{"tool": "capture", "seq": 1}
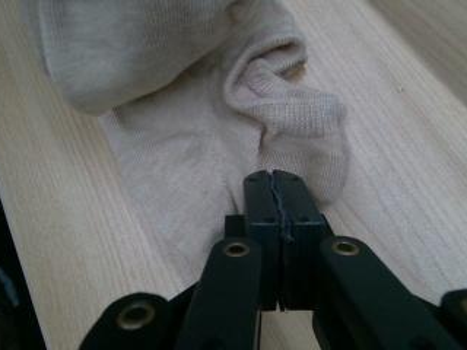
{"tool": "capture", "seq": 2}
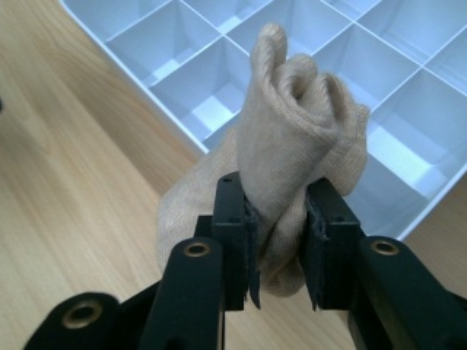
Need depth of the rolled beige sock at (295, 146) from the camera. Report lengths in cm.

7.2

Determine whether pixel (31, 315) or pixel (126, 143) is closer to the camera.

pixel (31, 315)

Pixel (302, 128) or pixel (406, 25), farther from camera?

pixel (406, 25)

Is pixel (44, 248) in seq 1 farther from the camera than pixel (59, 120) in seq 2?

No

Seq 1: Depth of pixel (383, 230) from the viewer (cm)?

10.8

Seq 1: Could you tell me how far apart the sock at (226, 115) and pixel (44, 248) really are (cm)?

8.4

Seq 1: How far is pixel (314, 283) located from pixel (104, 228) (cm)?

8.5

